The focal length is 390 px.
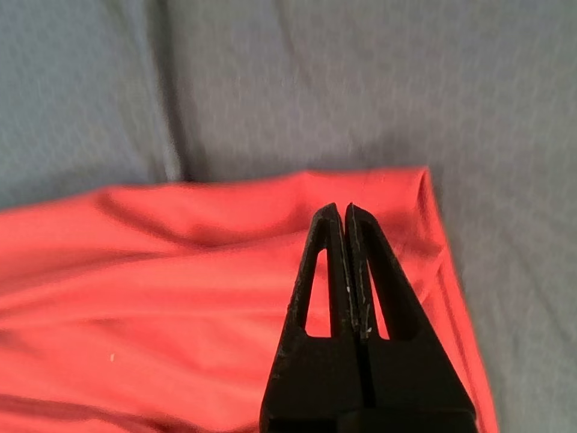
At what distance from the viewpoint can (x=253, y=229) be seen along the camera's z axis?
174 millimetres

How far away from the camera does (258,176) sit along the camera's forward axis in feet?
0.570

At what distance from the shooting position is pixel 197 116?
0.171m

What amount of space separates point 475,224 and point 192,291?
130 mm

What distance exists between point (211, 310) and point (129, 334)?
0.056 metres

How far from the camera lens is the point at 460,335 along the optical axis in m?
0.165

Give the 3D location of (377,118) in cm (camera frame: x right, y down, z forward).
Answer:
(3.6, -3.9, 15.3)

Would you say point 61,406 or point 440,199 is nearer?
point 440,199

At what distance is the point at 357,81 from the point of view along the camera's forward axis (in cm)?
15.1

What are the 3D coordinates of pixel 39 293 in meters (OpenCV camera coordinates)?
(-0.127, 0.039, 0.204)

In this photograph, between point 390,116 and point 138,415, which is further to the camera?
point 138,415

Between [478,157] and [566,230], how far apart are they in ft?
0.152

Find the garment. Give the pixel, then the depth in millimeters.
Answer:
(164, 289), 190 millimeters

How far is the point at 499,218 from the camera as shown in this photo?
0.152m

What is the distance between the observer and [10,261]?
0.211 m

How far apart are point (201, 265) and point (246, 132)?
0.063 m

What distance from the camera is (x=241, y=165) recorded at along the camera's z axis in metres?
0.174
